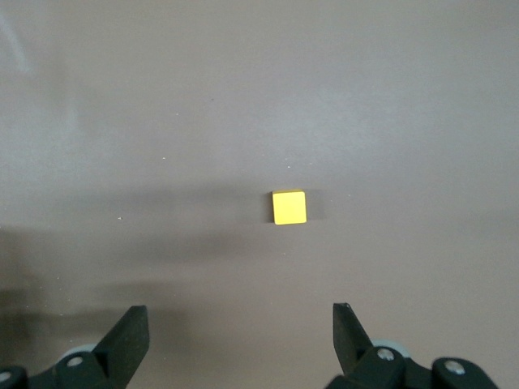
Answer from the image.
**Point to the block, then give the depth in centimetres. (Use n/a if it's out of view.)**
(288, 207), 50.0 centimetres

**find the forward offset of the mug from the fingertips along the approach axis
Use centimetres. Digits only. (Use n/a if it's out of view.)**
n/a

